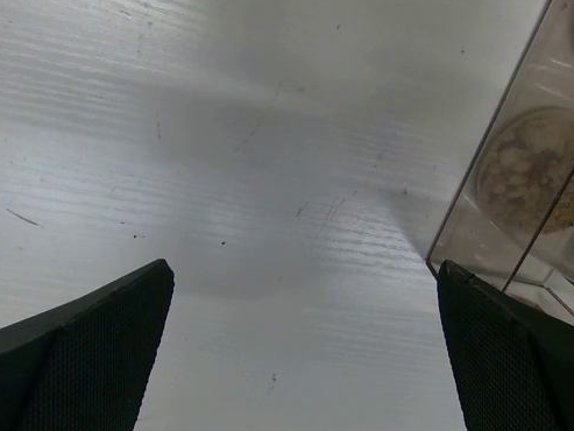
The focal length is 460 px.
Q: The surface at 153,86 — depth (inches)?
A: About 7.0 inches
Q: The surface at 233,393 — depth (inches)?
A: About 10.0 inches
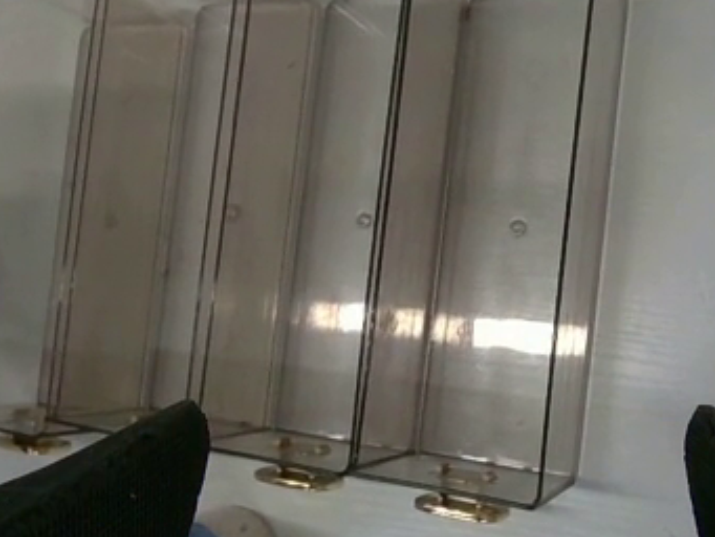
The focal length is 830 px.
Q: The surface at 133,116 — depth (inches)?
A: About 19.1 inches
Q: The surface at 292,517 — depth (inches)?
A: About 16.2 inches
